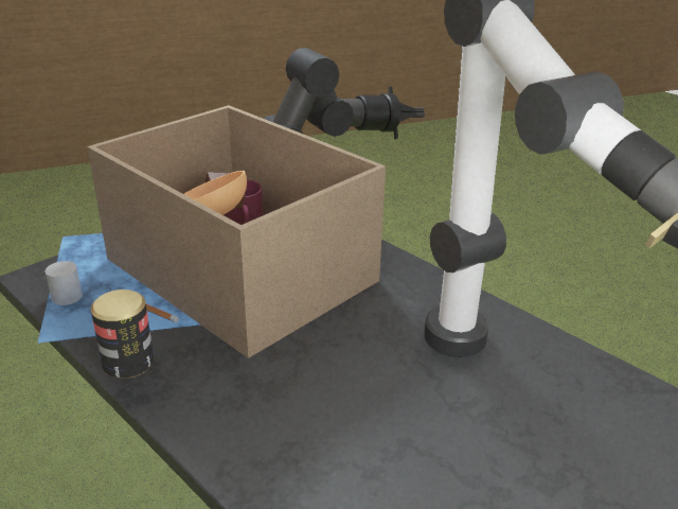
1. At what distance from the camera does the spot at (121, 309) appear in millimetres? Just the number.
970
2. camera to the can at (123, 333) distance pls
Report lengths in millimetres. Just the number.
967
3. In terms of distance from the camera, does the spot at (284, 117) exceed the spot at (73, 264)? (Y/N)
Y
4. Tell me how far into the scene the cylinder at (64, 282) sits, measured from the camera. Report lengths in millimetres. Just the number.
1140
